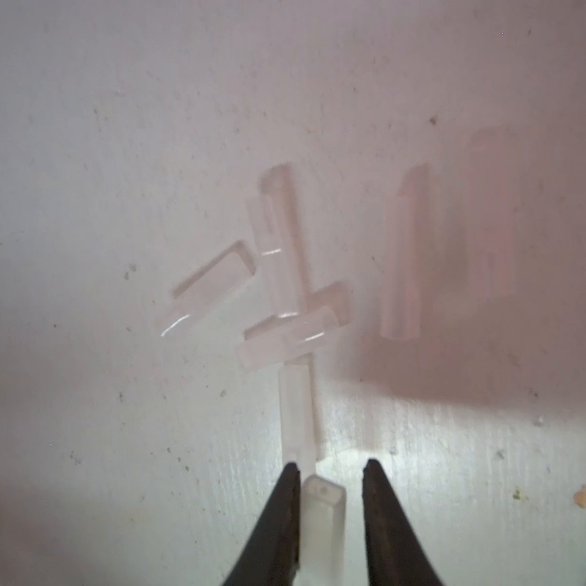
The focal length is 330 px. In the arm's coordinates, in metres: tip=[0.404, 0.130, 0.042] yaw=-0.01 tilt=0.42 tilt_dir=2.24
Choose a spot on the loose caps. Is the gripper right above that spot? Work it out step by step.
Loose caps: pixel (283, 253)
Going straight down, the gripper lands at: (359, 423)
Gap right in the image ~ -0.030 m
Gap up in the image ~ 0.060 m
Image right, in the arm's axes = (cos(yaw), sin(yaw)) = (cos(-0.01), sin(-0.01)) = (1.000, -0.010)
Image up, in the arm's axes = (-sin(yaw), cos(yaw)) = (0.010, 1.000)
Move = gap right * image right + gap up * image up = -0.030 * (1.000, -0.010) + 0.060 * (0.010, 1.000) = (-0.029, 0.060) m
Goal = tip + move = (0.404, 0.130) + (-0.029, 0.060) = (0.375, 0.190) m
Distance to move = sqrt((-0.029)**2 + 0.060**2) = 0.067 m
Lined up (within 0.02 m)? 0.067 >= 0.02, so no
